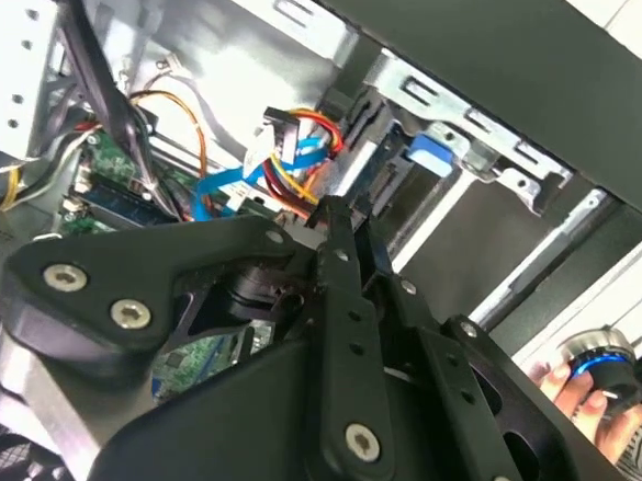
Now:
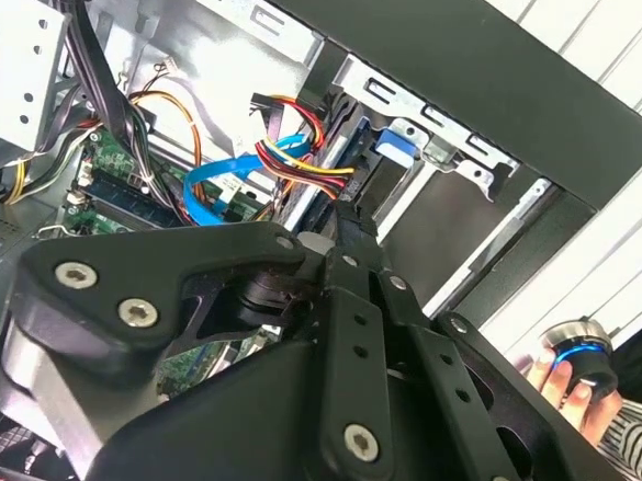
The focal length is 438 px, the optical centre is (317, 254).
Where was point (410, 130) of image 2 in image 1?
[449, 136]
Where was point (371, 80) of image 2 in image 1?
[410, 79]
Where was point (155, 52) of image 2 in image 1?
[157, 48]
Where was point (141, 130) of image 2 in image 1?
[142, 133]
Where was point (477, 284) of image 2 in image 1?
[519, 304]
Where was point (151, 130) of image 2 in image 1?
[153, 133]
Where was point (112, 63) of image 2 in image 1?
[111, 59]
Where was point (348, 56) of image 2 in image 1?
[383, 51]
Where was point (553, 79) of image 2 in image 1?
[620, 77]
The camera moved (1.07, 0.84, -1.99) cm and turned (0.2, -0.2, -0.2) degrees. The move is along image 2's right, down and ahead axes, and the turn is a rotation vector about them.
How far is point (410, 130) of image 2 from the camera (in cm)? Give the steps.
In image 1: (449, 136)
Lens distortion: small
Without the rotation = (449, 136) rotated by (-0.2, 0.2, 0.2) degrees = (451, 138)
Disparity in x = 451 - 410 = 41 px
Pixels from centre = 451 - 317 = 134 px
Depth = (focal length * move right - pixels from centre * move ahead) / disparity = (438 * 1.07 - 134 * (-1.99)) / 41 = (468.66 - (-266.66)) / 41 = 735.32 / 41 = 17.9 cm
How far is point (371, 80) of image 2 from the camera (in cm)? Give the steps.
In image 1: (410, 79)
Lens distortion: small
Without the rotation = (410, 79) rotated by (-0.2, 0.2, 0.2) degrees = (412, 81)
Disparity in x = 412 - 371 = 41 px
Pixels from centre = 412 - 317 = 95 px
Depth = (focal length * move right - pixels from centre * move ahead) / disparity = (438 * 1.07 - 95 * (-1.99)) / 41 = (468.66 - (-189.05)) / 41 = 657.71 / 41 = 16.0 cm
